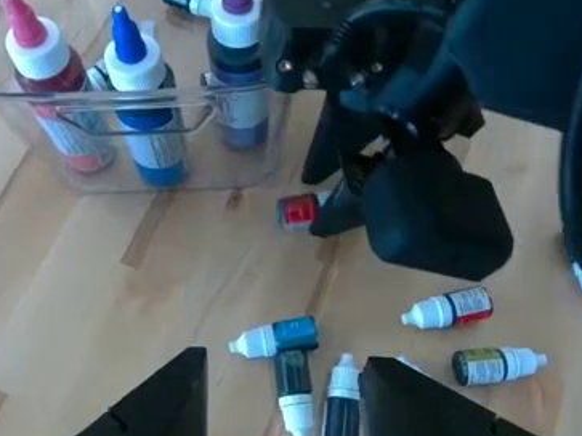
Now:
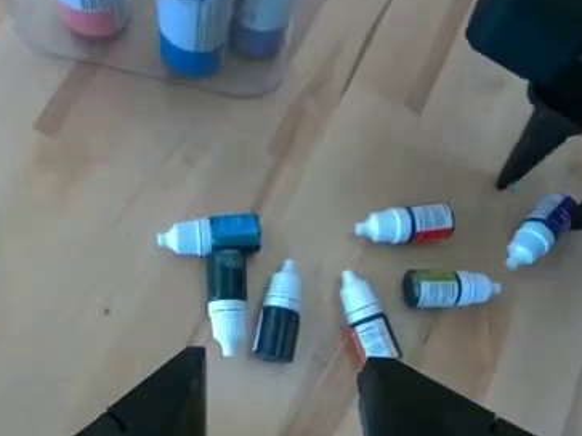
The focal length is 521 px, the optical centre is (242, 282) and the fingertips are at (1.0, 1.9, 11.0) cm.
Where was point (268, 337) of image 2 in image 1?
[334, 425]
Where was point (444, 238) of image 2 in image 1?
[485, 319]
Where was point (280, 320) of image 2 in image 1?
[343, 409]
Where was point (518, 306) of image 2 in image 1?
[569, 372]
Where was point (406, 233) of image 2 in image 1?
[448, 318]
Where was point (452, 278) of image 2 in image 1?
[497, 355]
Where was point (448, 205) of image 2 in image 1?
[483, 289]
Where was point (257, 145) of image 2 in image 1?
[307, 253]
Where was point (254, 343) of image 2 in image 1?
[322, 431]
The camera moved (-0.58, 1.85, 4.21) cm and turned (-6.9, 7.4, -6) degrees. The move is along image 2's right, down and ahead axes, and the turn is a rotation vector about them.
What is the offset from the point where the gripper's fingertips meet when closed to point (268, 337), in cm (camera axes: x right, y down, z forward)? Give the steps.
Match in image 1: (334, 425)
Lens distortion: small
Without the rotation = (334, 425) rotated by (6.9, -7.4, 6) degrees = (253, 363)
Parallax in y = 363 - 337 = 26 px
Pixels from centre = 363 - 282 = 81 px
Depth = (focal length * move down - pixels from centre * move ahead) / parallax = (521 * 1.85 - 81 * 4.21) / 26 = (963.85 - 341.01) / 26 = 622.84 / 26 = 24.0 cm
Right of the camera = (x - centre x) * depth / focal length = (268 - 242) * 24.0 / 521 = 1.2 cm
Down from the camera = (y - centre y) * depth / focal length = (337 - 282) * 24.0 / 521 = 2.5 cm
Offset = (right, down, depth) - fingertips = (1.2, 2.5, 24.0) - (1.0, 1.9, 11.0) = (0.2, 0.6, 13.0) cm
If I closed now, would that point be between the fingertips? no
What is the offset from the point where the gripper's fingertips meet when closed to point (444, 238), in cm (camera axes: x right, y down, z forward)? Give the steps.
Match in image 1: (485, 319)
Lens distortion: small
Without the rotation = (485, 319) rotated by (6.9, -7.4, 6) degrees = (405, 276)
Parallax in x = 405 - 444 = -39 px
Pixels from centre = 405 - 242 = 163 px
Depth = (focal length * move right - pixels from centre * move ahead) / parallax = (521 * (-0.58) - 163 * 4.21) / (-39) = (-302.18 - 686.23) / (-39) = -988.41 / (-39) = 25.3 cm
Right of the camera = (x - centre x) * depth / focal length = (444 - 242) * 25.3 / 521 = 9.8 cm
Down from the camera = (y - centre y) * depth / focal length = (238 - 282) * 25.3 / 521 = -2.1 cm
Offset = (right, down, depth) - fingertips = (9.8, -2.1, 25.3) - (1.0, 1.9, 11.0) = (8.8, -4.0, 14.3) cm
If I closed now, would that point be between the fingertips? no
